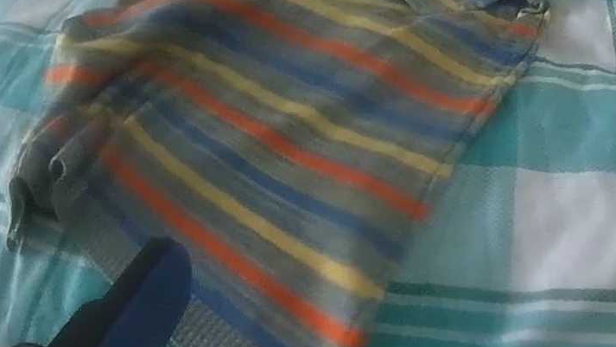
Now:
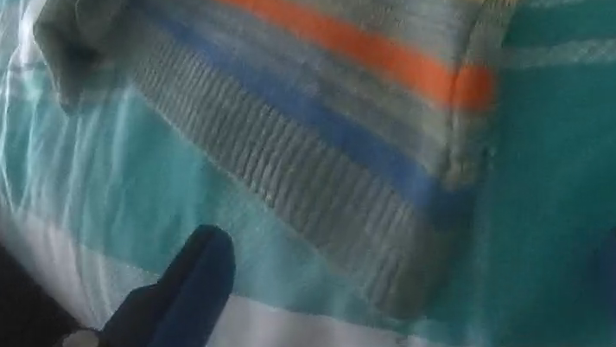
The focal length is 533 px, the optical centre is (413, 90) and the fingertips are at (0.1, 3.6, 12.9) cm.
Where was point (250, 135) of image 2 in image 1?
[202, 330]
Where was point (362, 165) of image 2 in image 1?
out of view
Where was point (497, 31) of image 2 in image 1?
[371, 315]
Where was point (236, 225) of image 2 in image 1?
out of view
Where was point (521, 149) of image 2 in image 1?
out of view
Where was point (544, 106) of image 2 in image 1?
out of view
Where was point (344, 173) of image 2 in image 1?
out of view
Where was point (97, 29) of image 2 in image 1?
[63, 203]
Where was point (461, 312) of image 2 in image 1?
out of view
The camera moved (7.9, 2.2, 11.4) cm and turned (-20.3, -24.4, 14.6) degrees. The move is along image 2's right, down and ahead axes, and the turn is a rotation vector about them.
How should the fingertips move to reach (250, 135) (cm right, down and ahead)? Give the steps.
Same point in image 1: (202, 330)
Lens distortion: too large to triangulate
Depth by eye ~ 16.3 cm
Right of the camera ~ -5.2 cm
Down from the camera ~ 1.4 cm
From the fingertips = (right, down, depth) - fingertips = (-5.2, 1.4, 16.3) - (0.1, 3.6, 12.9) = (-5.3, -2.2, 3.4) cm
If I closed now, would that point be between the fingertips? no
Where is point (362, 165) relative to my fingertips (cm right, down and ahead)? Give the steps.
Same point in image 1: out of view, so can't triangulate
Depth by eye ~ 13.9 cm
Right of the camera = (x - centre x) * depth / focal length = (362 - 413) * 13.9 / 533 = -1.3 cm
Down from the camera = (y - centre y) * depth / focal length = (165 - 90) * 13.9 / 533 = 2.0 cm
From the fingertips = (right, down, depth) - fingertips = (-1.3, 2.0, 13.9) - (0.1, 3.6, 12.9) = (-1.4, -1.6, 1.0) cm
If I closed now, would that point be between the fingertips? maybe
